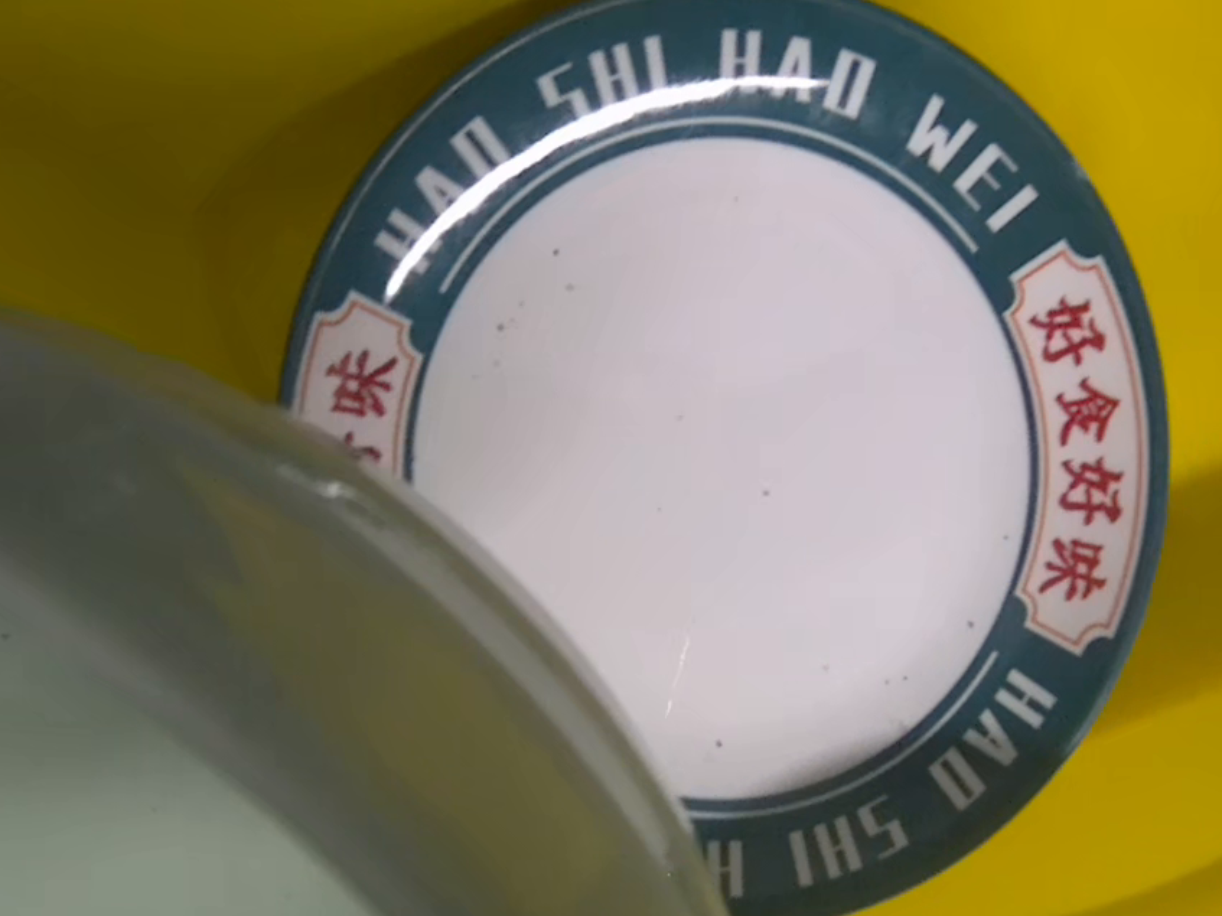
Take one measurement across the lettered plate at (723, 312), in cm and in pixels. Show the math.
Real span ≈ 19.5 cm
Edge pixels: (485, 58), (1078, 739)
Span in the image = sqrt((1078 - 485)^2 + (739 - 58)^2) = 903 px
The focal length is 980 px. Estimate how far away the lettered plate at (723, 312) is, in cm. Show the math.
Depth = focal length * real span / span in the image = 980 * 19.5 / 903 = 21.2 cm
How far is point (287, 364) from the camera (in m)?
0.208
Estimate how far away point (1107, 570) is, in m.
0.230
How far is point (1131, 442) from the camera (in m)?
0.225
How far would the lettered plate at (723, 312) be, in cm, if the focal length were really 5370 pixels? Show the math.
Depth = focal length * real span / span in the image = 5370 * 19.5 / 903 = 116.0 cm
